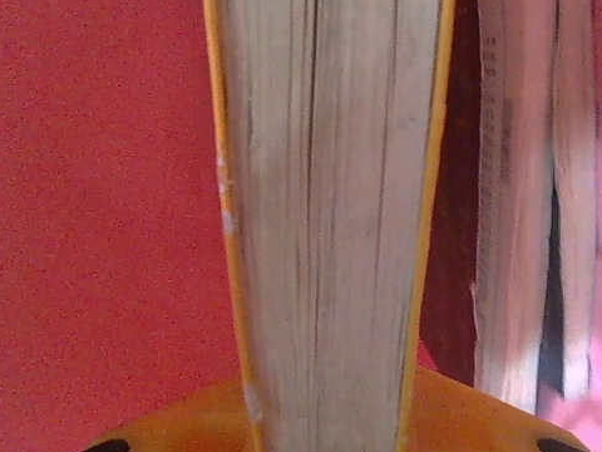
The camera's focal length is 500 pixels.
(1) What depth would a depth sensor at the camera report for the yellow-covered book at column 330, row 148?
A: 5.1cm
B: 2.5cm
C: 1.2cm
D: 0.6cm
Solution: A
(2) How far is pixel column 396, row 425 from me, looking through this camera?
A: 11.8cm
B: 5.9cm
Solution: B
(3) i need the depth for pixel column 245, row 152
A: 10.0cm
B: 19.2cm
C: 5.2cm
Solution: C
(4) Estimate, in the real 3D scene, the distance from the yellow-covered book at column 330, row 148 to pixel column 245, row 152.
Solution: 0.9cm
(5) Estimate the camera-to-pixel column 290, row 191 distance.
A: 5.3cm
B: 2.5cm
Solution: A
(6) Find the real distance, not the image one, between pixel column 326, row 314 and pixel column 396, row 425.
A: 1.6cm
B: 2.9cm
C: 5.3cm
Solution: A
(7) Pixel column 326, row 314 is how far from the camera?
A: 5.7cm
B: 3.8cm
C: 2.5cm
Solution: A
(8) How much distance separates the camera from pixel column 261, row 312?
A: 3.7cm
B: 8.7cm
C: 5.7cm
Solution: C
